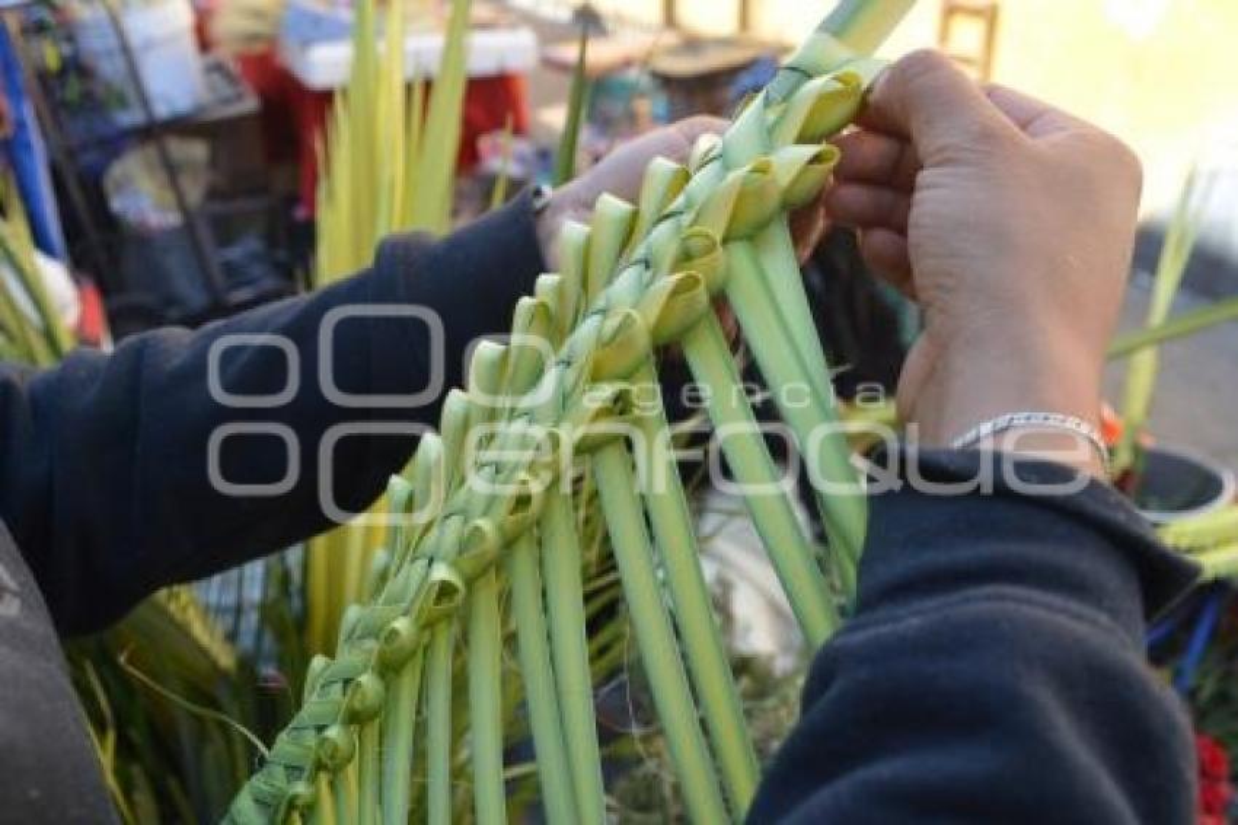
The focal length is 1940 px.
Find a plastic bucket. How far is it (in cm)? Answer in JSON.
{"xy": [1180, 486], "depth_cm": 343.1}
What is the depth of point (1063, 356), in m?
1.434
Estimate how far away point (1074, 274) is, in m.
1.454
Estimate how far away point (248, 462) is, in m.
1.934
